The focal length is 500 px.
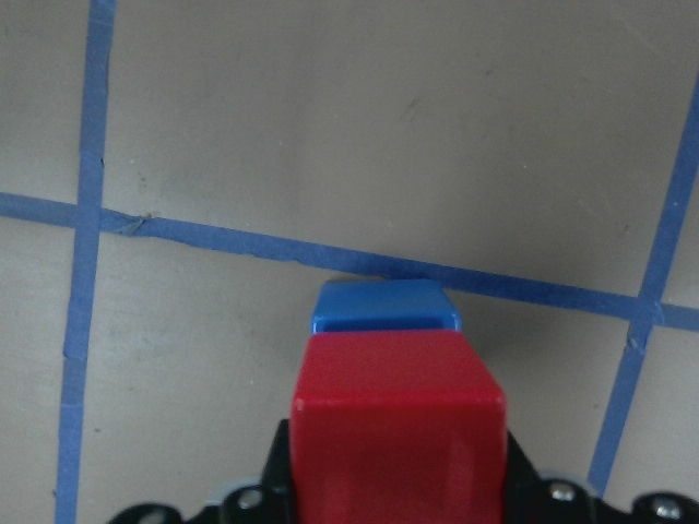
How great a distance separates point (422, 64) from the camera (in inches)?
7.77

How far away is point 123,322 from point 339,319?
107 mm

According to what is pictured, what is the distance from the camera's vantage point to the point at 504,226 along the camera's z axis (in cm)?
20.8

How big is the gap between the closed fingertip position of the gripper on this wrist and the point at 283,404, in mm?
76

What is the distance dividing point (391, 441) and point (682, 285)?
163mm

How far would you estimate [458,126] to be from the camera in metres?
0.201

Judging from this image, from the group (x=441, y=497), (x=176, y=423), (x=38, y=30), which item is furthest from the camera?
(x=176, y=423)

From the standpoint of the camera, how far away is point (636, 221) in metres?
0.208

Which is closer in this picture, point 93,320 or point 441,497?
point 441,497

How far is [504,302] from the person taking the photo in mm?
214

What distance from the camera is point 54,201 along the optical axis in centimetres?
20.7

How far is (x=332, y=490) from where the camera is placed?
120 millimetres

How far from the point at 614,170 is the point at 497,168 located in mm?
47

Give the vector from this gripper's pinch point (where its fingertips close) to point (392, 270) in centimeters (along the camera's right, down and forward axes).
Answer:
(0.4, -5.5, 5.2)

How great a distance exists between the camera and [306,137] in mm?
202

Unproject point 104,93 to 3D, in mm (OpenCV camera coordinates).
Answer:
(-100, -66, 200)

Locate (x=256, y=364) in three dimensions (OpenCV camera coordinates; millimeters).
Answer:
(-43, 46, 219)

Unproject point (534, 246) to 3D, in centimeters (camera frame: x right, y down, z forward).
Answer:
(7.4, -0.5, 21.0)

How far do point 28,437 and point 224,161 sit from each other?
6.07 inches

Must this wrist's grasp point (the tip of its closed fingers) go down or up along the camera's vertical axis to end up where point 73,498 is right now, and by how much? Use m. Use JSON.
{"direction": "down", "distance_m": 0.051}

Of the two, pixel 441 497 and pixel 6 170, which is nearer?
pixel 441 497

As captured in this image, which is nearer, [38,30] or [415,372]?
[415,372]

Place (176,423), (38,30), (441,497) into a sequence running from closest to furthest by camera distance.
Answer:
(441,497), (38,30), (176,423)

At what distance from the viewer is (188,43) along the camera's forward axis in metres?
0.196

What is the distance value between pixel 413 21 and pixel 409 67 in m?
0.017

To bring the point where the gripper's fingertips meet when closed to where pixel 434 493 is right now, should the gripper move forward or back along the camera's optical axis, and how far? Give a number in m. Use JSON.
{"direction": "back", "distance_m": 0.039}

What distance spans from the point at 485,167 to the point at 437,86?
0.122ft
